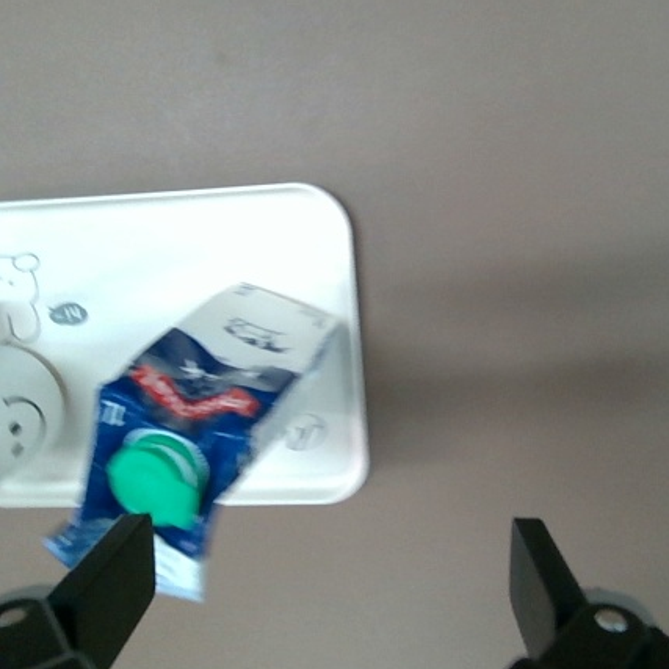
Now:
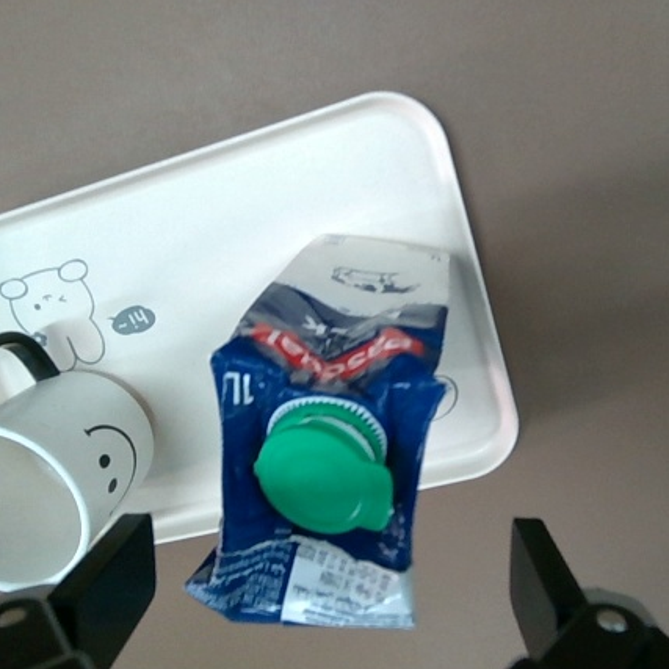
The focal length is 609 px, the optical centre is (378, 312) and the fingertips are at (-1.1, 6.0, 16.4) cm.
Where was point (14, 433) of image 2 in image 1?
out of view
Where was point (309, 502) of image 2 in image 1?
[138, 500]
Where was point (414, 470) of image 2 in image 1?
[223, 495]
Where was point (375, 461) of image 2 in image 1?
[192, 485]
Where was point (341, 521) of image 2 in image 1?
[159, 518]
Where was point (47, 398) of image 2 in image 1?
out of view
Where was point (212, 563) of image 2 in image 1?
[67, 532]
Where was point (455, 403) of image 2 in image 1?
[323, 439]
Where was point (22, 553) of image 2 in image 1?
out of view
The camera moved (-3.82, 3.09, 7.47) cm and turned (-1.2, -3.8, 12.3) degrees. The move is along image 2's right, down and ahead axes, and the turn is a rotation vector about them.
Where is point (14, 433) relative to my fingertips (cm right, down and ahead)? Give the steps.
Match in image 1: out of view, so can't triangulate
Depth by eye ≈ 29.0 cm
Right of the camera ≈ -17.5 cm
Down from the camera ≈ 5.8 cm
From the fingertips = (right, down, depth) - fingertips = (-17.5, 5.8, 29.0) - (-1.1, 6.0, 16.4) = (-16.4, -0.2, 12.6) cm
Would closing now pinch that exact spot? no
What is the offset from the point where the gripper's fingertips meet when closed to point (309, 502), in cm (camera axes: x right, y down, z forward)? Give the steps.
Match in image 1: (138, 500)
Lens distortion: small
Without the rotation = (138, 500) rotated by (1.2, 3.8, -12.3) degrees = (227, 524)
Disparity in x = 227 - 309 = -82 px
Pixels from centre = 227 - 378 = -151 px
Depth = (focal length × move right - pixels from centre × move ahead) / disparity = (609 × (-3.82) - (-151) × 7.47) / (-82) = (-2326.38 - (-1127.97)) / (-82) = -1198.41 / (-82) = 14.6 cm
Right of the camera = (x - centre x) × depth / focal length = (309 - 378) × 14.6 / 609 = -1.7 cm
Down from the camera = (y - centre y) × depth / focal length = (502 - 312) × 14.6 / 609 = 4.6 cm
From the fingertips = (right, down, depth) - fingertips = (-1.7, 4.6, 14.6) - (-1.1, 6.0, 16.4) = (-0.6, -1.4, -1.8) cm
Would closing now pinch that exact spot? maybe
